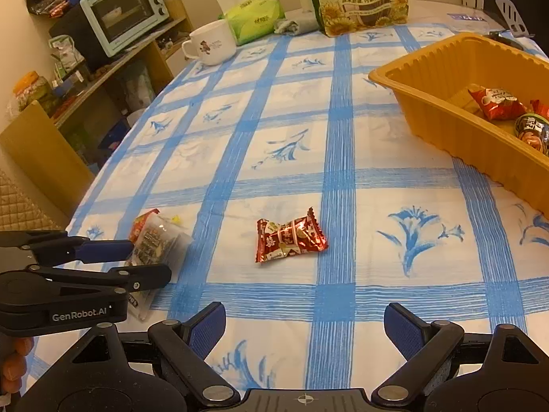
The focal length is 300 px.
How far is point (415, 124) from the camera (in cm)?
25.4
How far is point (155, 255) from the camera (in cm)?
22.0
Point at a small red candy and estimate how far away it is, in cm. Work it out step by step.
Pixel: (278, 241)
Endpoints: (258, 240), (319, 228)
Size in pixels = sqrt((319 - 258)^2 + (240 - 228)^2) = 62 px
True size: about 4.7 cm
Depth = focal length * true size / size in pixels = 300 * 4.7 / 62 = 22.7 cm
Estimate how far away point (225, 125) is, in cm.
36.0
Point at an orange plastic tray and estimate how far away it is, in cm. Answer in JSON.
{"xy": [429, 80], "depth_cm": 26.5}
